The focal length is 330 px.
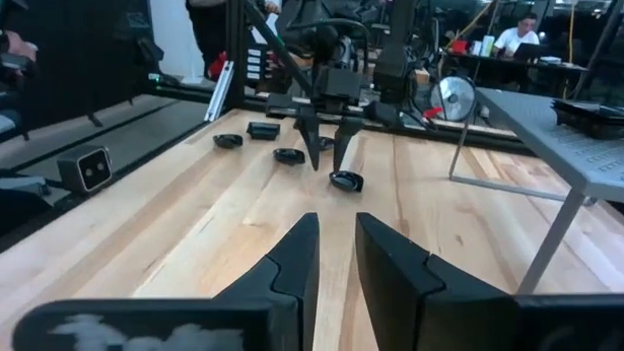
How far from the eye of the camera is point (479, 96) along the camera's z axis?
466mm

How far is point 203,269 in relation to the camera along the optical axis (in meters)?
0.313

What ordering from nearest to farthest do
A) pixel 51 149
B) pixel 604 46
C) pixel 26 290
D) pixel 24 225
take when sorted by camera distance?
pixel 26 290, pixel 24 225, pixel 51 149, pixel 604 46

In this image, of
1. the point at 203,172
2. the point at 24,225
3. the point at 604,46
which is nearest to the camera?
the point at 24,225

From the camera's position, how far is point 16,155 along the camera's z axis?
2319mm

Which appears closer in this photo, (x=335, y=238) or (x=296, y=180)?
(x=335, y=238)

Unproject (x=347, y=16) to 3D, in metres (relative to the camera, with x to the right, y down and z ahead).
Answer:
(0.048, -0.213, 0.443)

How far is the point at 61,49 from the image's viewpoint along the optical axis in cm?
269.7

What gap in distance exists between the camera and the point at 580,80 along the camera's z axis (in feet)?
10.528

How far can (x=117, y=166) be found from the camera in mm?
475

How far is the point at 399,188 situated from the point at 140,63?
682mm

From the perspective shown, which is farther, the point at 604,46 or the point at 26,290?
the point at 604,46

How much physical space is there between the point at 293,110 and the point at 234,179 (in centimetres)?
12.9

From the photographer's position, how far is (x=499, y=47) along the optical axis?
11.058ft

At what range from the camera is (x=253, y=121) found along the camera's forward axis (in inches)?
28.18

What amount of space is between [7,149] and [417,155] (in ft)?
9.804

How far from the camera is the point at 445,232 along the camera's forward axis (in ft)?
1.354

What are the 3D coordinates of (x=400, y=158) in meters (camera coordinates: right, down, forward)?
(0.163, -0.031, 0.611)

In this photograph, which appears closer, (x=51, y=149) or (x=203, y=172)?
(x=203, y=172)

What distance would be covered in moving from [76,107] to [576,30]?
15.383 feet

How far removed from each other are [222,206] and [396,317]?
36.4cm

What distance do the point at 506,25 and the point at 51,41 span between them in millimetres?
4106

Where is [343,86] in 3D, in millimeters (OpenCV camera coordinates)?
(40, -114, 424)
